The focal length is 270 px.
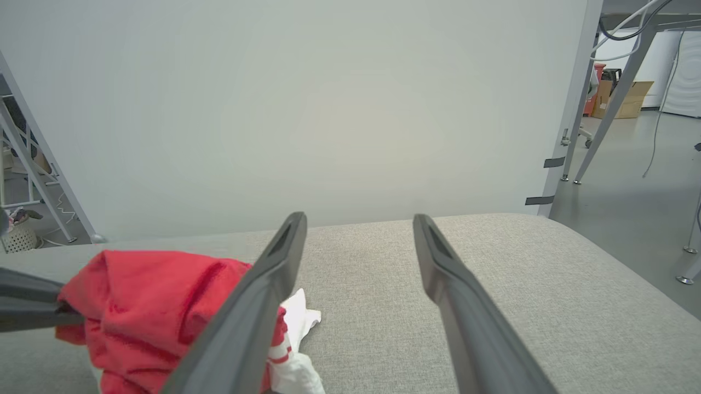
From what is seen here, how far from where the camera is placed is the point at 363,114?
0.547 meters

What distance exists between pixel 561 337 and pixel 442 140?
0.412 metres

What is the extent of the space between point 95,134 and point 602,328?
3.044 ft

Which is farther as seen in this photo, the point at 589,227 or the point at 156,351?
the point at 589,227

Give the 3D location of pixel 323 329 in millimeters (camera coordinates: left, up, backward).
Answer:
(25, -126, -251)

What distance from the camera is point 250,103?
0.547 m

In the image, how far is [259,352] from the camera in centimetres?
6.6

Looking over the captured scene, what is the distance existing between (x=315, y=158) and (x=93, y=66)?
1.604 feet

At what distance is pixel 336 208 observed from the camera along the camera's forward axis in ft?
2.125

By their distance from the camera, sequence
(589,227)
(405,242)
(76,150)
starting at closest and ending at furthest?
1. (405,242)
2. (76,150)
3. (589,227)

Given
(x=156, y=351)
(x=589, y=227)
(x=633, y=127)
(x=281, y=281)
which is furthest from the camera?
(x=633, y=127)

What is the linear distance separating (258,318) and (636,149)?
262.4 centimetres

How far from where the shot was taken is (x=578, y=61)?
48.5 centimetres

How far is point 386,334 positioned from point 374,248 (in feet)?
0.454

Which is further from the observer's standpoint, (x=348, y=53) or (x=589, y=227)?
(x=589, y=227)

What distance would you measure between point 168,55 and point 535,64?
2.305 ft

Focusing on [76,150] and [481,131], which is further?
[76,150]

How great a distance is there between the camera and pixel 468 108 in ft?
1.748

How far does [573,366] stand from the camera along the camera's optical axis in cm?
20.7

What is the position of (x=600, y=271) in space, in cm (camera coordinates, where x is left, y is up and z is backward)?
(-29.8, -8.9, -30.9)

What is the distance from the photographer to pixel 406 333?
243mm

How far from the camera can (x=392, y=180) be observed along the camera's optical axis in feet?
1.998

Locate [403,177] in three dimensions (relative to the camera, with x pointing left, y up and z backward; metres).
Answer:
(-0.122, 0.043, -0.604)
